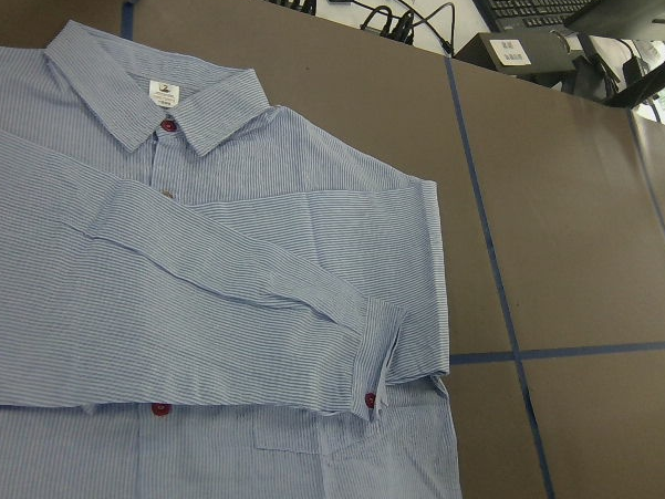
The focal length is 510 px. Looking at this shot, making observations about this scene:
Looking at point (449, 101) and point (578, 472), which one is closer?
point (578, 472)

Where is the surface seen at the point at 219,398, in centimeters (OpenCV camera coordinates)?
(-8.3, 10.9, 37.5)

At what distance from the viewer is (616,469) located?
0.572 metres

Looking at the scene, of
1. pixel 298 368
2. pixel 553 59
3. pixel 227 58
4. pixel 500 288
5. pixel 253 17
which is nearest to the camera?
pixel 298 368

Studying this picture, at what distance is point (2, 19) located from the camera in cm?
41.3

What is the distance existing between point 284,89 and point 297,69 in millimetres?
34

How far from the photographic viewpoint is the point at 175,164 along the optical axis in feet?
1.445

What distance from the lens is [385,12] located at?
0.790 m

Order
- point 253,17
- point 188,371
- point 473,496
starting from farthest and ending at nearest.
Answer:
point 253,17 > point 473,496 > point 188,371

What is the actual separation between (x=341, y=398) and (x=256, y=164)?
0.743 ft

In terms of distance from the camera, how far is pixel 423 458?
455 mm

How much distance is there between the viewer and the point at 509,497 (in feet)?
1.602

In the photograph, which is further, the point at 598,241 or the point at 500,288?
the point at 598,241

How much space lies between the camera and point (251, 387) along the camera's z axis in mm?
392

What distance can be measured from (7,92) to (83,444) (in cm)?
27.1

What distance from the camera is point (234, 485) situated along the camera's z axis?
37.0 cm

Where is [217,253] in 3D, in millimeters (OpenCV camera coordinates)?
(-95, 4, 425)

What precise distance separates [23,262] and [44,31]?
20.7 centimetres

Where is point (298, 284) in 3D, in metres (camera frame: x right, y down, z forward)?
(-0.030, 0.031, 0.452)

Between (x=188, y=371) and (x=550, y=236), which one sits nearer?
(x=188, y=371)

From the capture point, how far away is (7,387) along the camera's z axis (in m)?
0.320

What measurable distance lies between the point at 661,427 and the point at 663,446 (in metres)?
0.023

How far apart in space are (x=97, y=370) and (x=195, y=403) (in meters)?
0.069
